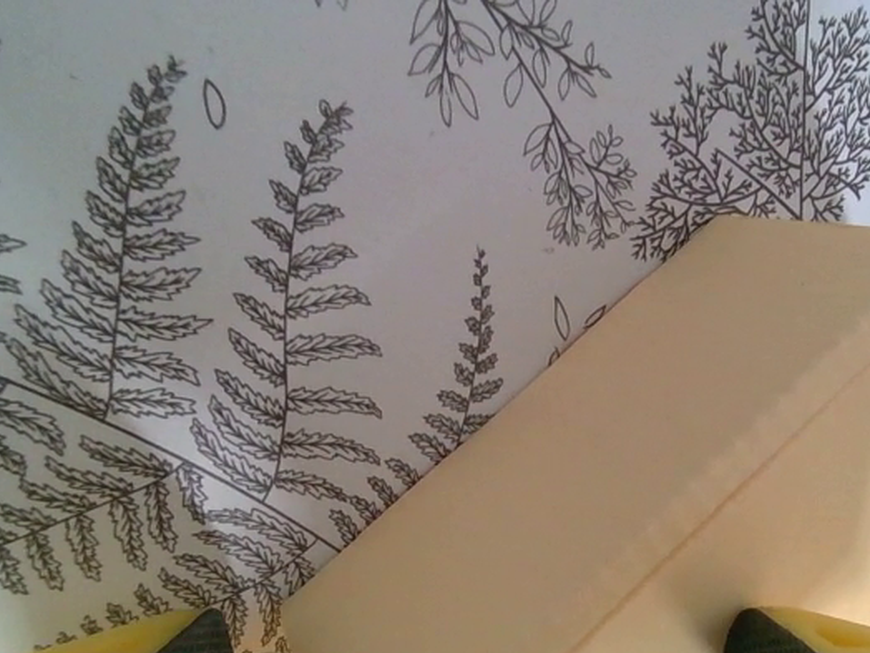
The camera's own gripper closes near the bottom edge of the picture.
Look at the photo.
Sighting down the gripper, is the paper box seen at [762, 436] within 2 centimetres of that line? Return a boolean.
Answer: False
